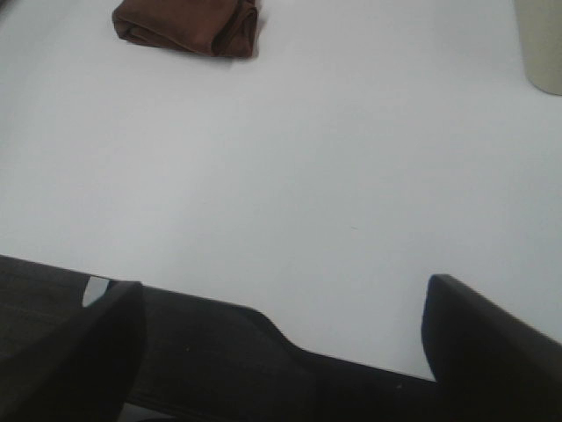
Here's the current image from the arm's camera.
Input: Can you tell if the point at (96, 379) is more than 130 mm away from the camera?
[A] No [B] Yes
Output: A
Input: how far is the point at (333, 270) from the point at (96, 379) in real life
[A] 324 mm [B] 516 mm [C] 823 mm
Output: A
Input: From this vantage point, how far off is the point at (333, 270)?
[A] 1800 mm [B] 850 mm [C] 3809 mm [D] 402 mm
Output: D
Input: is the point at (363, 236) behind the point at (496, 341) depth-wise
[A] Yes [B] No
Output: A
